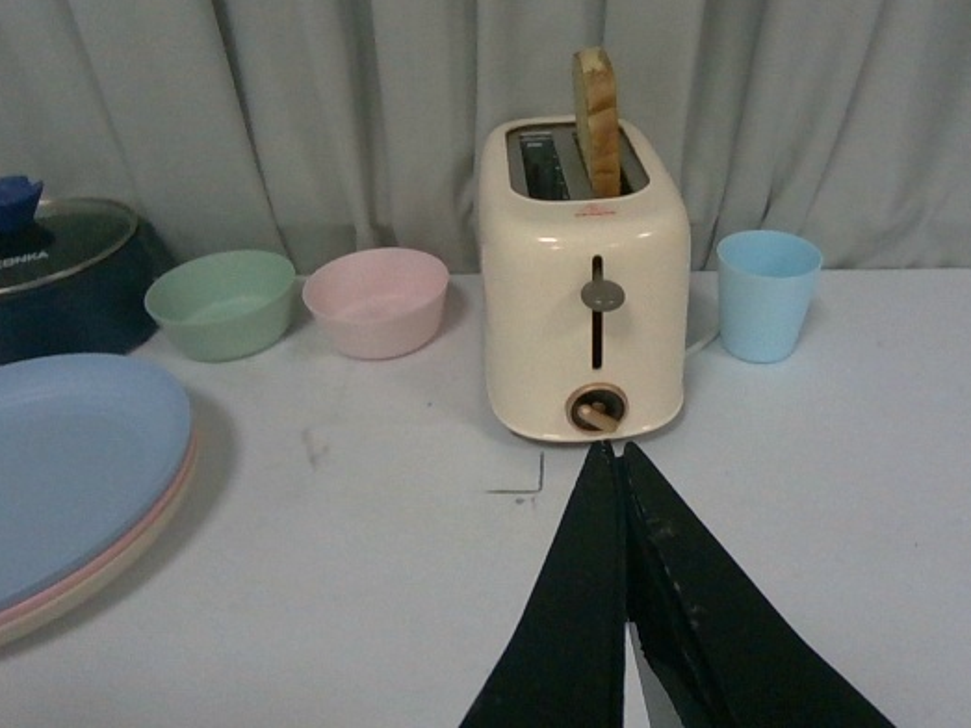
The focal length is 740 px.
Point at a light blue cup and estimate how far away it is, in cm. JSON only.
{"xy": [765, 309], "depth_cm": 53.8}
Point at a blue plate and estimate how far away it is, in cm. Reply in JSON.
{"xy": [54, 450], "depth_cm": 49.7}
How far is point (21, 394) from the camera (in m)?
0.528
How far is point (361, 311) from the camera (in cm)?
63.8
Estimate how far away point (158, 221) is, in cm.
64.8
